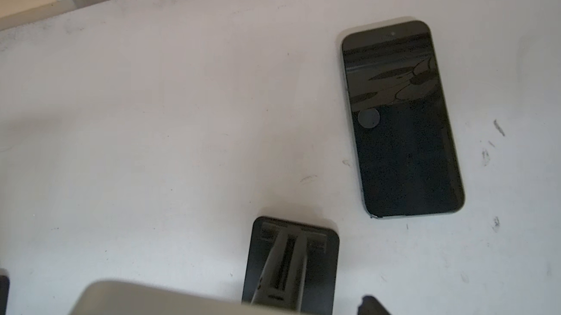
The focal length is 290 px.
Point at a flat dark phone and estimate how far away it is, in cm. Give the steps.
Position in the image: (402, 121)
Edges: (379, 27), (417, 215)
Size in pixels = √((417 − 379)² + (215 − 27)²) = 192 px
Actual size ≈ 14.9 cm
Distance from the camera = focal length × actual size / size in pixels = 290 × 14.9 / 192 = 22.5 cm
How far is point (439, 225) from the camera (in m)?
0.220
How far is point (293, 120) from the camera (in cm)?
25.8
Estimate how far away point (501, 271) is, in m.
0.206
